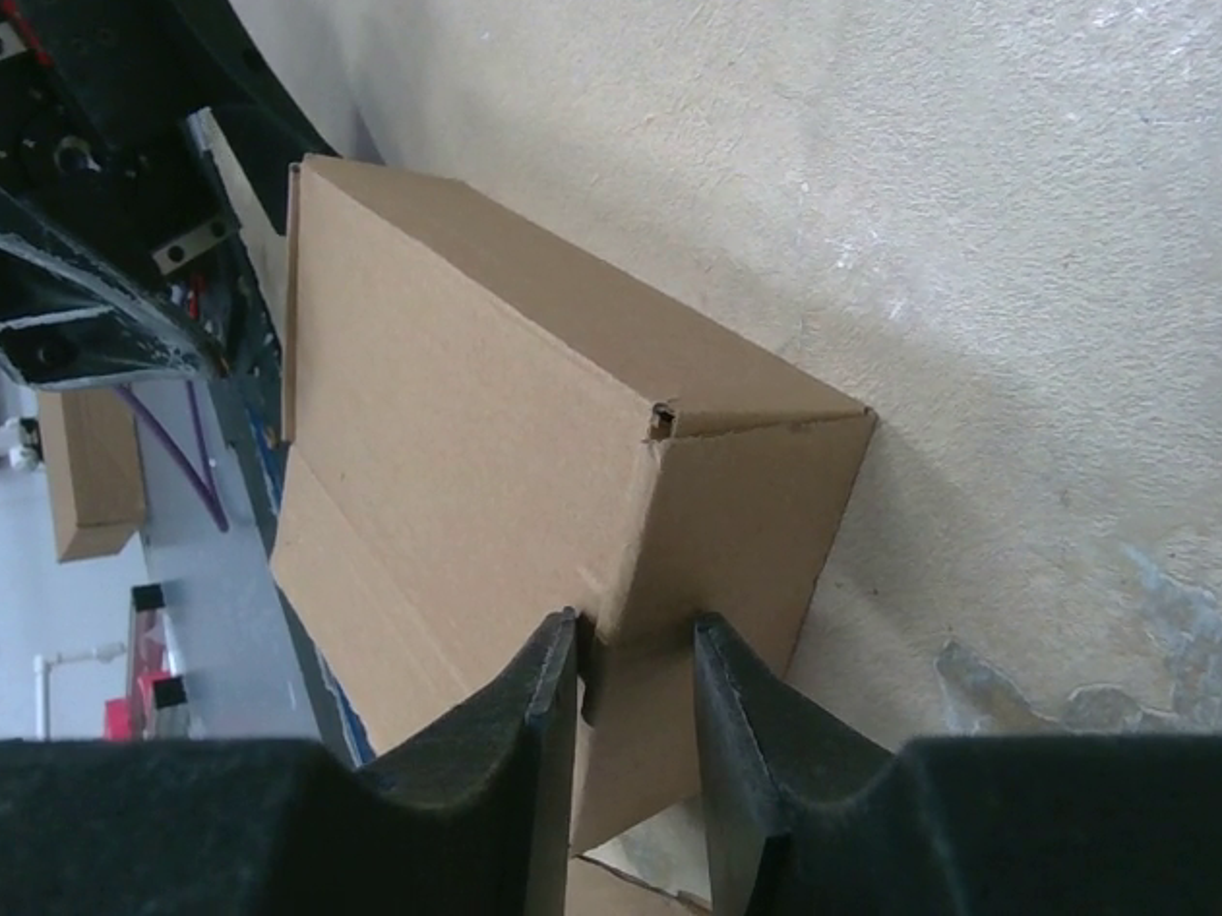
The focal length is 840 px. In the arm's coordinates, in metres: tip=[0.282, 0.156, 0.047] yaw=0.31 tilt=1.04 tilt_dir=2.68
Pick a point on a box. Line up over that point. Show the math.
Box: pixel (564, 452)
Spot straight below the gripper: (794, 568)
Offset right in the picture ≈ -0.009 m
Offset up in the picture ≈ 0.028 m
Picture right, in the arm's axes = (cos(yaw), sin(yaw)) = (cos(0.31), sin(0.31)) = (0.952, 0.305)
Picture up, in the arm's axes = (-sin(yaw), cos(yaw)) = (-0.305, 0.952)
Move = offset right * picture right + offset up * picture up = -0.009 * (0.952, 0.305) + 0.028 * (-0.305, 0.952) = (-0.017, 0.024) m
New position = tip + move = (0.282, 0.156) + (-0.017, 0.024) = (0.265, 0.180) m
Distance to move = sqrt((-0.017)^2 + 0.024^2) = 0.029 m
Already lined up (within 0.02 m)? 0.029 >= 0.02, so no
